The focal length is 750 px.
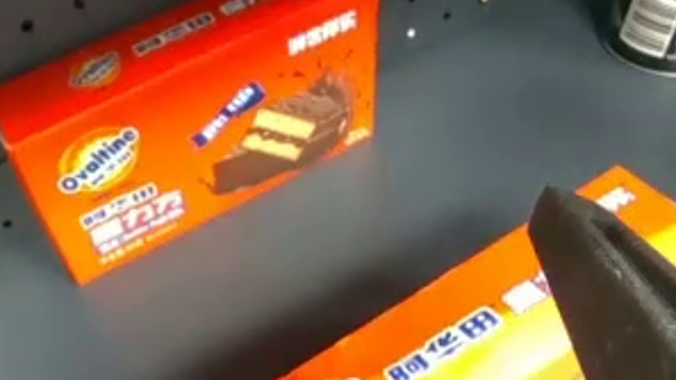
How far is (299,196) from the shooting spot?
1.271 feet

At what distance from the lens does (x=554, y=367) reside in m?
0.22

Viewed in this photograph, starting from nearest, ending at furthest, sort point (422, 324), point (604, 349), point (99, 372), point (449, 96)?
point (604, 349) < point (422, 324) < point (99, 372) < point (449, 96)

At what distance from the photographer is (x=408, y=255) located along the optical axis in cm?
36.3

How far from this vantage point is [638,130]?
1.359 ft

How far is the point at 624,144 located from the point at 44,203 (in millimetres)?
282

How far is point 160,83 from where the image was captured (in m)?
0.30

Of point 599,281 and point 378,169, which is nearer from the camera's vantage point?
point 599,281

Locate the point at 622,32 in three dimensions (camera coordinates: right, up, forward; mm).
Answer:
(143, 80, 432)

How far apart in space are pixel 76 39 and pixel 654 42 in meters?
0.29

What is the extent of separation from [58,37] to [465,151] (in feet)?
0.69

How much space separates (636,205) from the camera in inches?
9.86

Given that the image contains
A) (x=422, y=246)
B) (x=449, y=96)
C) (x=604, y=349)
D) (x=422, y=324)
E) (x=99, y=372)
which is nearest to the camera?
(x=604, y=349)

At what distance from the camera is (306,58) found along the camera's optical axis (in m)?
0.34

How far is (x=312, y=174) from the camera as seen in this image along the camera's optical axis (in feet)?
1.30

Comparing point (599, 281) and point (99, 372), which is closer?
point (599, 281)

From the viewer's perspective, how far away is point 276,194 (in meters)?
0.39

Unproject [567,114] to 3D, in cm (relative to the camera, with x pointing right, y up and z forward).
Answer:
(11.5, 3.8, 42.2)

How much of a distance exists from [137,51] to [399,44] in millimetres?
175

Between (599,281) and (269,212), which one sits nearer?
(599,281)

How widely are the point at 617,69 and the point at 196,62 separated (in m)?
0.24

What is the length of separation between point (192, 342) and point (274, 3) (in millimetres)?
153

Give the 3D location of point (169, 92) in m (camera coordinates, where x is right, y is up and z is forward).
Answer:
(-0.070, 0.041, 0.310)
